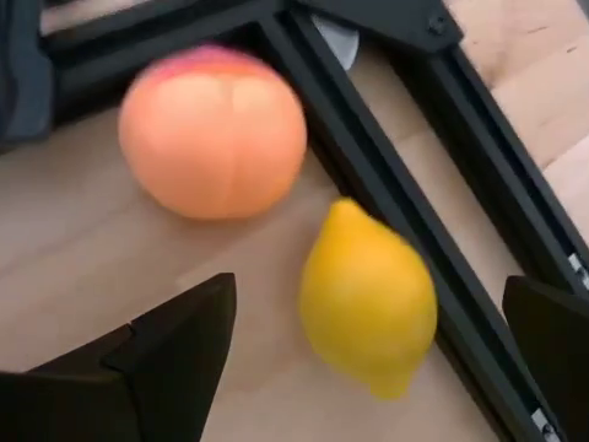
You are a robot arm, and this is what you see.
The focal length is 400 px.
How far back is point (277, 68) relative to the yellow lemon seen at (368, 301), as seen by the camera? Around 3.2 cm deeper.
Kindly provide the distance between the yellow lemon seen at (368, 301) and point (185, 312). About 5.6 cm.
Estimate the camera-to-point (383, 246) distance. Somewhere near 12.2 cm.
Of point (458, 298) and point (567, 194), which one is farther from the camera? Point (567, 194) sits farther back.
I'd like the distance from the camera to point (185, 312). 8.2 cm.
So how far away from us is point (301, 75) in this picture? Somewhere near 14.5 cm.
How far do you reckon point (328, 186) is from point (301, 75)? Roughly 4.3 cm.
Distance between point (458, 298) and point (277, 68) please Roughly 11.1 cm.
